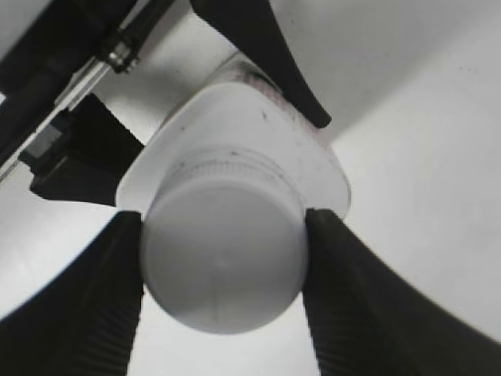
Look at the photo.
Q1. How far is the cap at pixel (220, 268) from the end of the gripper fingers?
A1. approx 0.5 inches

